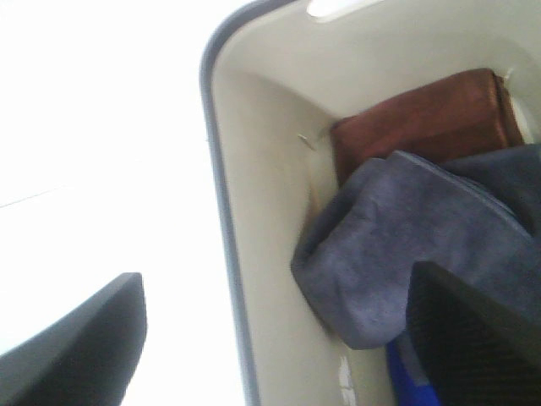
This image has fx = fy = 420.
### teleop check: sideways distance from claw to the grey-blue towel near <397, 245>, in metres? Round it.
right by 0.11 m

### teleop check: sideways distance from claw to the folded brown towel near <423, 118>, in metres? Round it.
right by 0.15 m

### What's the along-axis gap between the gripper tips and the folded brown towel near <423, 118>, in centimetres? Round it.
30 cm

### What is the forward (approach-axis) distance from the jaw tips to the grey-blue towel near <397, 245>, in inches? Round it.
8 in

